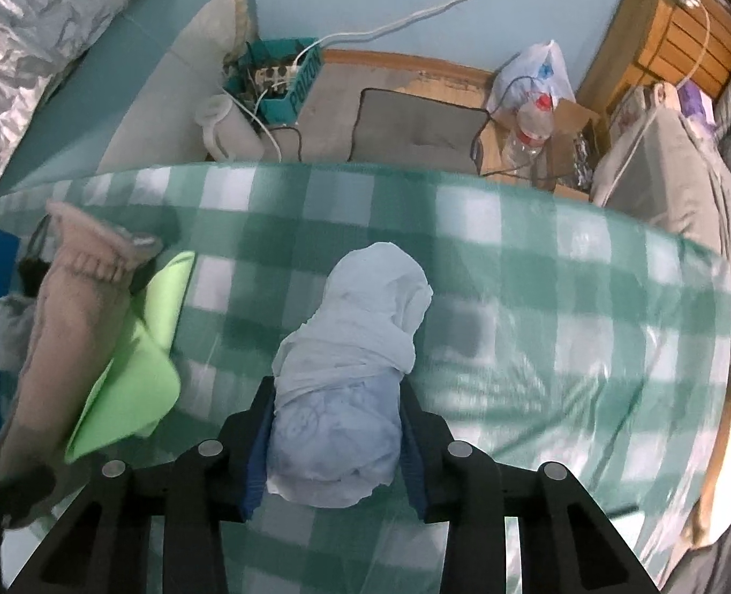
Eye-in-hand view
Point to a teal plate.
The camera can't see the teal plate from here.

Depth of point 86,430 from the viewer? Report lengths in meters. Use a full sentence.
Point 86,430 sits 0.106 m from the camera.

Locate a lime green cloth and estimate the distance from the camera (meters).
140,365, 0.143 m

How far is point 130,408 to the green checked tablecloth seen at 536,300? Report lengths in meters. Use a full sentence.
The segment joining point 130,408 and the green checked tablecloth seen at 536,300 has a length of 0.207 m.

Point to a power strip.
279,81

